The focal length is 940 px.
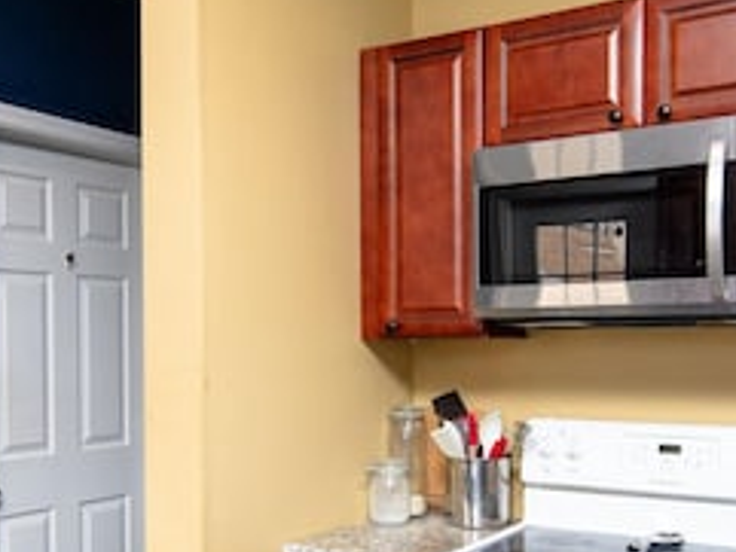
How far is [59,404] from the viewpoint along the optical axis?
297 cm

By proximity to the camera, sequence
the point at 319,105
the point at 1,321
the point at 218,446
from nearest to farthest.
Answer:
the point at 218,446, the point at 319,105, the point at 1,321

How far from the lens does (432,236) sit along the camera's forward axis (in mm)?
2376

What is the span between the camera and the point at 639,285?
205 cm

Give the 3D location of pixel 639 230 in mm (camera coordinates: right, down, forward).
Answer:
(589, -93, 2068)

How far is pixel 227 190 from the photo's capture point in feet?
6.71

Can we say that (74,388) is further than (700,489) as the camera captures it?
Yes

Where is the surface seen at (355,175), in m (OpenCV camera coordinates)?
(-0.03, -0.25, 2.47)

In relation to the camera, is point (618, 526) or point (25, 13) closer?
point (618, 526)

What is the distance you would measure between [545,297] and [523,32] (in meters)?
0.63

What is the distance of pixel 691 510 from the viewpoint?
2.20 meters

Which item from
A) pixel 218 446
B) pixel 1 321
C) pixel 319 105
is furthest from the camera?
pixel 1 321

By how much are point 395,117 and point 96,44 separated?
123 cm

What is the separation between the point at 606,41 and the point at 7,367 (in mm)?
1923

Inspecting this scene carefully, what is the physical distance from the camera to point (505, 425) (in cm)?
257

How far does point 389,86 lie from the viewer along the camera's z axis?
2.47 m

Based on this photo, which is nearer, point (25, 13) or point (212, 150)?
point (212, 150)

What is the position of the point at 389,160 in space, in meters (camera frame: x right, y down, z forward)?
(0.05, -0.29, 2.45)

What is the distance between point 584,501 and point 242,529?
869 millimetres

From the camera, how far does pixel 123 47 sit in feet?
10.7

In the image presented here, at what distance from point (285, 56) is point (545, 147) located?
0.64 metres

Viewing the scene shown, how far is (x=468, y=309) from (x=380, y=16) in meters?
0.89

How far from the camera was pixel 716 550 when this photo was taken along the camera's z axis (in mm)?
2115
